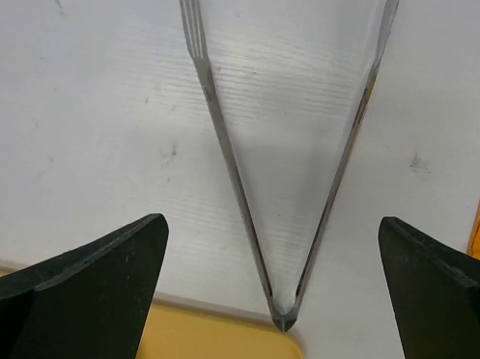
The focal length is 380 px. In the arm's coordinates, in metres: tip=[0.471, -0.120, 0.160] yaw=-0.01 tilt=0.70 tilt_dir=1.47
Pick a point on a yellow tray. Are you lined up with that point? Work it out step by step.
Yellow tray: pixel (199, 357)
Where the gripper would land, going straight down: (266, 165)
Gap right in the image ≈ -0.060 m
Gap up in the image ≈ -0.168 m
Image right, in the arm's axes = (cos(yaw), sin(yaw)) = (cos(-0.01), sin(-0.01)) = (1.000, -0.010)
Image up, in the arm's axes = (-sin(yaw), cos(yaw)) = (0.010, 1.000)
Move = gap right · image right + gap up · image up = -0.060 · (1.000, -0.010) + (-0.168) · (0.010, 1.000) = (-0.062, -0.167) m
Target = tip + move = (0.471, -0.120) + (-0.062, -0.167) = (0.409, -0.287) m
Distance to move = √((-0.062)² + (-0.167)²) = 0.178 m
Lined up (within 0.02 m)? 0.178 ≥ 0.02, so no
